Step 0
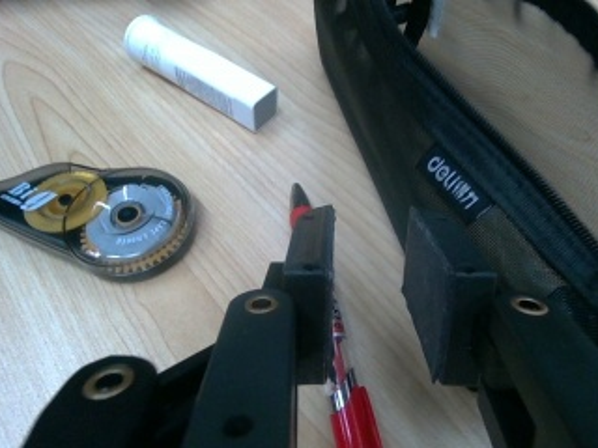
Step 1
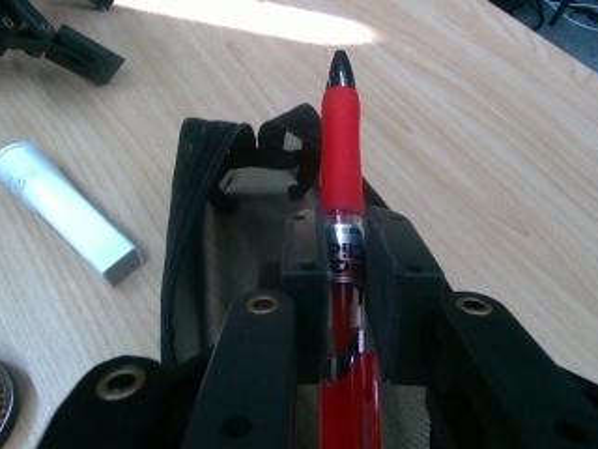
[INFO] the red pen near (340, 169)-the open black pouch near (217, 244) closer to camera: red pen
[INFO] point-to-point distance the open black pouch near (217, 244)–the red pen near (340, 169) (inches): 4
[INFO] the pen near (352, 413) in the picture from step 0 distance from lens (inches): 5
